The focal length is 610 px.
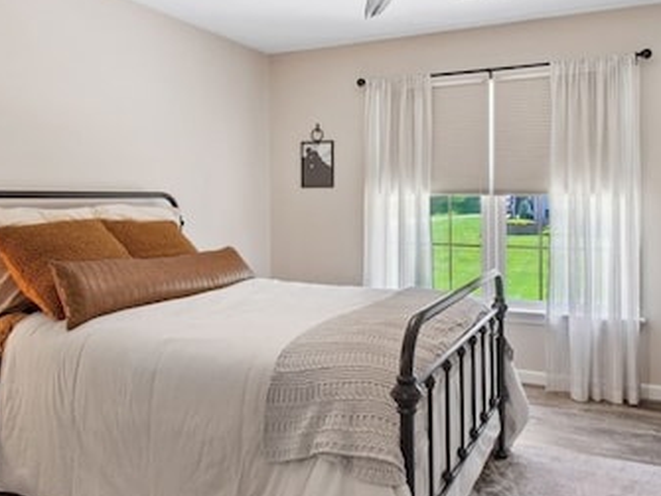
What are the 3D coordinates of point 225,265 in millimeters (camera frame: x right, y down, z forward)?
(-551, 86, 3286)

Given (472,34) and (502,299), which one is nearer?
(502,299)

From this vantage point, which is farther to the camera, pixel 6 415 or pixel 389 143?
pixel 389 143

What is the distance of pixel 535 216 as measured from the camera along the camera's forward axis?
13.9 ft

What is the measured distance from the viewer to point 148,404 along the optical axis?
2.18 metres

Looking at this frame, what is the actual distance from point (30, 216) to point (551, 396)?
3.33m

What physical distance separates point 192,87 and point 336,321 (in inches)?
104

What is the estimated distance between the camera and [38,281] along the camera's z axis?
262 centimetres

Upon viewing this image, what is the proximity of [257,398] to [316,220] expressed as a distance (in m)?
3.14

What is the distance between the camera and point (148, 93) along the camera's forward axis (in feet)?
12.9

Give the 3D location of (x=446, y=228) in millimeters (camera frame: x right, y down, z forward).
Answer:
(876, -156, 4521)

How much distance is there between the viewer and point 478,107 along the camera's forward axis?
4307 mm

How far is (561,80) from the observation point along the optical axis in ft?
13.1

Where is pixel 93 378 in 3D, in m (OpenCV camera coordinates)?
(-0.86, 0.47, 2.31)

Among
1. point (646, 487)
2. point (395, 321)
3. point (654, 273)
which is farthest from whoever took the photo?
point (654, 273)

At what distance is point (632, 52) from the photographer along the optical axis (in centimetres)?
382

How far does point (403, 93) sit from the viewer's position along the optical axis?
178 inches

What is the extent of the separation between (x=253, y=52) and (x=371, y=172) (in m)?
1.44

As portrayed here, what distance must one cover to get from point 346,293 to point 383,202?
1709 millimetres

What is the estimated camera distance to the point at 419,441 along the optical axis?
1950 millimetres

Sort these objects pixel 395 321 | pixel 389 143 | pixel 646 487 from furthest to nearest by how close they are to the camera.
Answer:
pixel 389 143 → pixel 646 487 → pixel 395 321

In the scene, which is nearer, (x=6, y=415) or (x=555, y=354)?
(x=6, y=415)

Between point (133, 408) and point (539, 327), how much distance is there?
299 centimetres
